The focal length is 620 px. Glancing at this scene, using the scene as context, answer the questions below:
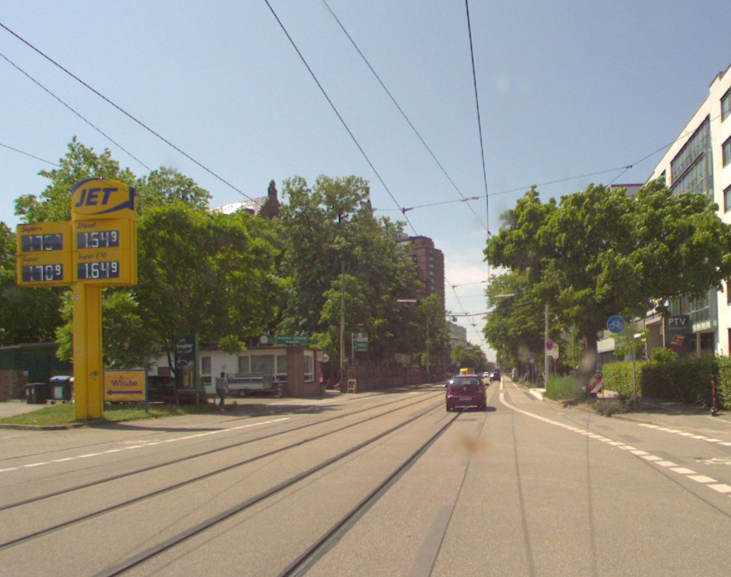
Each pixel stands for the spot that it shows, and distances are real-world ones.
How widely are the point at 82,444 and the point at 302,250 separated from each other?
5005 cm

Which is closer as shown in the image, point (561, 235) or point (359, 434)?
point (359, 434)

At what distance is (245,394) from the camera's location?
40932mm

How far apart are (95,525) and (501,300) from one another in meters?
58.4

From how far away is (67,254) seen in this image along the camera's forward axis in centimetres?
2261

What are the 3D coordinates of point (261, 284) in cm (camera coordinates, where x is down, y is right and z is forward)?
(-5, -513, 3381)

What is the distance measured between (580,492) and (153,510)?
5090 millimetres

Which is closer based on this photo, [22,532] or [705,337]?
[22,532]

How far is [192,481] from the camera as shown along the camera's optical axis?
965 cm

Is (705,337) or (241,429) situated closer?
(241,429)

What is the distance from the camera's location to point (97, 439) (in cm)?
1847

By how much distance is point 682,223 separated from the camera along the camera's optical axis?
20060 mm

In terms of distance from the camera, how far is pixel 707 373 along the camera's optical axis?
1984cm

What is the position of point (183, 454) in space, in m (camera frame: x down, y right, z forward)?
(3.47, -3.68, 13.34)

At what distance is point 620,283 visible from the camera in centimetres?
1946

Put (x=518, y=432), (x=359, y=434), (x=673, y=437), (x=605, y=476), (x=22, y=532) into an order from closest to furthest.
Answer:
(x=22, y=532)
(x=605, y=476)
(x=673, y=437)
(x=518, y=432)
(x=359, y=434)

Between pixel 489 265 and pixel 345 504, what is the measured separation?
24.1 metres

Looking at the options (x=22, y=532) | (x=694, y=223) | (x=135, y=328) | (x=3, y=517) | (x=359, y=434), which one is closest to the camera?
(x=22, y=532)

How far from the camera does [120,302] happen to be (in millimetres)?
27214

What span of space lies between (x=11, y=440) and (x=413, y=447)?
11660mm

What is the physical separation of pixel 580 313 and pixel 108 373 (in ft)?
58.5

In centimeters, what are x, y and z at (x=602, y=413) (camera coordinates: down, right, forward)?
(423, 820, 1999)

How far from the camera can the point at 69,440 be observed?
18266 mm
